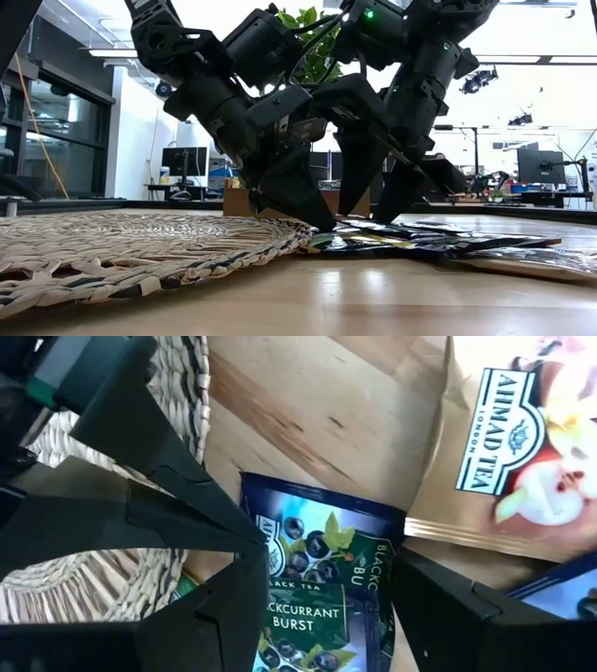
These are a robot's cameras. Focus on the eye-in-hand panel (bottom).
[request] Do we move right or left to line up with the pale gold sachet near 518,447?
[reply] Right
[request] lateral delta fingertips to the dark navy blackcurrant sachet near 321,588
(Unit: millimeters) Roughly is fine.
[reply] 5 millimeters left
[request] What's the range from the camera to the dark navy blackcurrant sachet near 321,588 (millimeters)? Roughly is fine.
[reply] Roughly 110 millimeters
